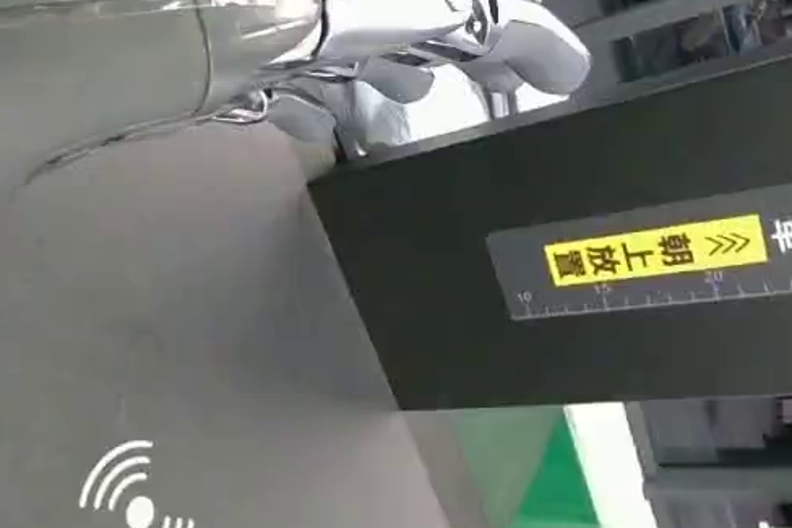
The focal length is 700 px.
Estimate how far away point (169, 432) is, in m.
0.268
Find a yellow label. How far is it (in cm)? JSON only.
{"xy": [710, 244], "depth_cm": 27.6}
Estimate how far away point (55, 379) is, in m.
0.234
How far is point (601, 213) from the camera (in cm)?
29.2
